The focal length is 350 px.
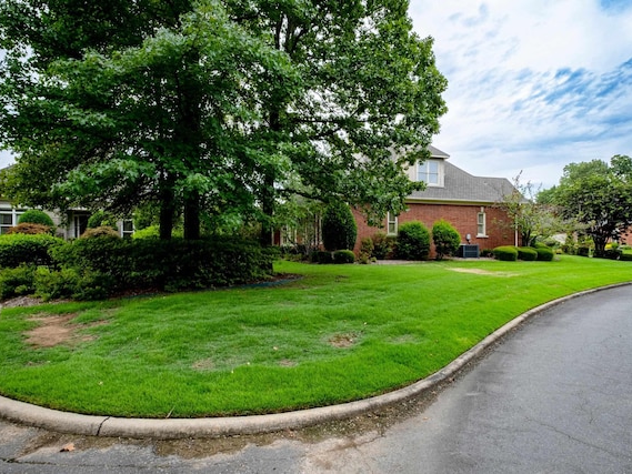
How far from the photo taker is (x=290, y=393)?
3768 millimetres

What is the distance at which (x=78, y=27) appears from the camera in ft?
26.6

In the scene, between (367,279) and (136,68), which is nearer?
(136,68)

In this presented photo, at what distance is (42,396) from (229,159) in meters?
5.43

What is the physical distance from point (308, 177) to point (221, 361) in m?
6.98

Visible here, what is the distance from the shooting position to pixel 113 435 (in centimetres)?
316

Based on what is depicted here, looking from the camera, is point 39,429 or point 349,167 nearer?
point 39,429

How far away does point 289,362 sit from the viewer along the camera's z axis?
4680 millimetres

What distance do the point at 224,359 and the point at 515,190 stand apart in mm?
23234

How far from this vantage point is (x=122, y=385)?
152 inches

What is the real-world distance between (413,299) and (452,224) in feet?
51.5

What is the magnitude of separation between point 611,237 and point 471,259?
13327 millimetres

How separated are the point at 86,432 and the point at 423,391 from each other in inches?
139

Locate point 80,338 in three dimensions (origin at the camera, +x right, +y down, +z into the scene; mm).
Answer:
(-3742, 1609, 5628)

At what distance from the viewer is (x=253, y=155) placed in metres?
7.41

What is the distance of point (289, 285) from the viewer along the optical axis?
10.2 m

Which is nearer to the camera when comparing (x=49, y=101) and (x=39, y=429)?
(x=39, y=429)

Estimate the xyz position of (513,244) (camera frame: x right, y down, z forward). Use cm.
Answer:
(1342, 54, 2396)

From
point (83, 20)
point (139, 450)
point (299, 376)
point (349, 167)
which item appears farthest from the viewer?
point (349, 167)

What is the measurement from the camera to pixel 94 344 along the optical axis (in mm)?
5287

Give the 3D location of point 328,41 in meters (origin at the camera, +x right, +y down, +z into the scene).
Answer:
(0.38, -6.00, 10.85)

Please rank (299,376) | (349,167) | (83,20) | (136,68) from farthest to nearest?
(349,167), (83,20), (136,68), (299,376)

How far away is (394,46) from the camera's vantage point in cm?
1022
